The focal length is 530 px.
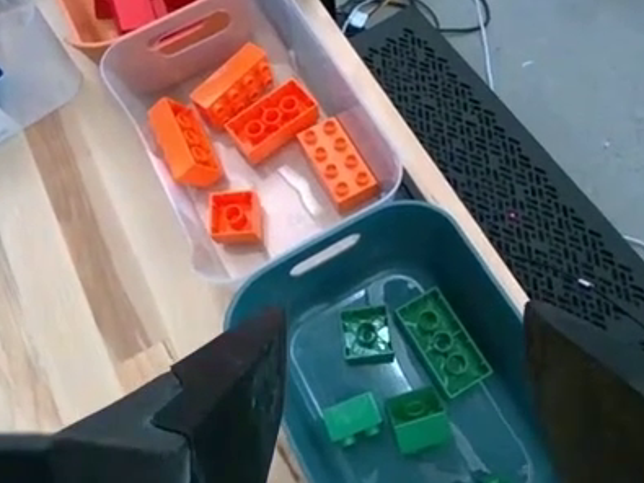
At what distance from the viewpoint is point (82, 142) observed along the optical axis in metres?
0.440

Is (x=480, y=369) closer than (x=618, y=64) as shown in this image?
Yes

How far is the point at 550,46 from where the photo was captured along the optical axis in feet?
4.676

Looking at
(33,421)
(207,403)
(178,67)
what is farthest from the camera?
(178,67)

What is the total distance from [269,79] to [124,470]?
0.403 metres

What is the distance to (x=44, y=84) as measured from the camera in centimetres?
43.2

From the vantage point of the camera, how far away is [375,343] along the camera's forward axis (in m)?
0.348

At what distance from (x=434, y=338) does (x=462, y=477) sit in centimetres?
8.6

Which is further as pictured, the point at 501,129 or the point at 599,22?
the point at 599,22

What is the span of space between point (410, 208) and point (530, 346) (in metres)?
0.214

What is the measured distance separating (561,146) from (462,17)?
479mm

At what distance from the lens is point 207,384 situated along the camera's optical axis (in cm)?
7.3

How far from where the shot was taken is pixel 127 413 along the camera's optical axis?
0.216 ft

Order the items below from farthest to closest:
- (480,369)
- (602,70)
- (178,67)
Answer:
(602,70) > (178,67) > (480,369)

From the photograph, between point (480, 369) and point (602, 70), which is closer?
point (480, 369)

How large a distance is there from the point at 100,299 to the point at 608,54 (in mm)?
1489

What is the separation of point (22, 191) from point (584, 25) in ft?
4.964

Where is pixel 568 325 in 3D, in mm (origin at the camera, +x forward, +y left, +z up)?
(88, -42, -14)

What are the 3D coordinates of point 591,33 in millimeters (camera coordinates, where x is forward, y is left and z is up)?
(1427, -751, 580)

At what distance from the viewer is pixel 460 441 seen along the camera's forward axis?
328 mm

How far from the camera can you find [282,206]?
1.317 feet

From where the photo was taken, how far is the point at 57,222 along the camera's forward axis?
1.369 feet

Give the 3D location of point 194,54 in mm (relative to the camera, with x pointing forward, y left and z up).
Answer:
(410, 97, 144)
